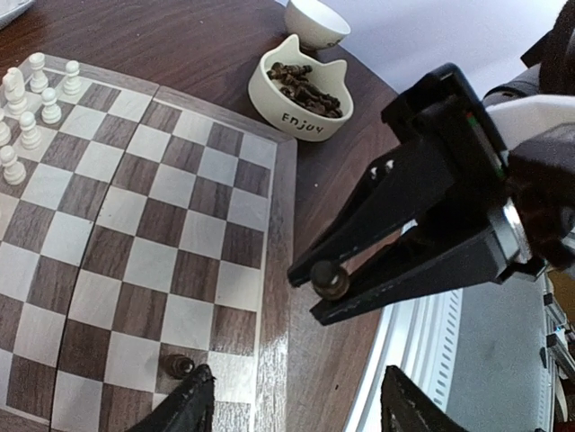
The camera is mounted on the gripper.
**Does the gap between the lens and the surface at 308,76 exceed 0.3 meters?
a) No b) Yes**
b

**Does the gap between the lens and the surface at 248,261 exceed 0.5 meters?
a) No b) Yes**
a

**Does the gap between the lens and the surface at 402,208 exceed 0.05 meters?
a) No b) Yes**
b

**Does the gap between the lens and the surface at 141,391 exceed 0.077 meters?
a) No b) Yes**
b

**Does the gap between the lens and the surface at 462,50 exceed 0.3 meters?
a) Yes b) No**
a

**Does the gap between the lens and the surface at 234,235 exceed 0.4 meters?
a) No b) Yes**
a

